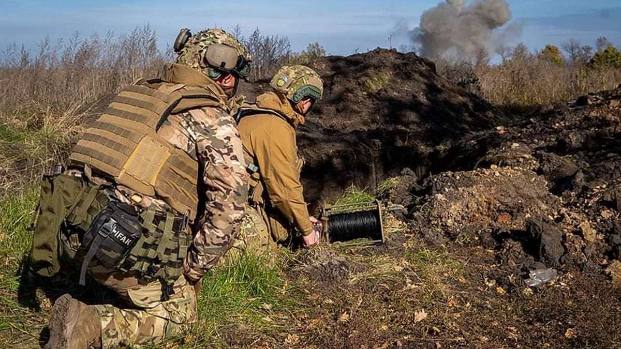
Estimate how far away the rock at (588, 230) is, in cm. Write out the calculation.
Endpoints: (584, 221), (593, 242)
Actual size ≈ 20.0 cm
Size in the image = √((593 - 584)² + (242 - 221)²) = 23 px
Focal length ≈ 630 px
Distance from the camera = focal length × actual size / size in the image = 630 × 20.0 / 23 = 547.8 cm
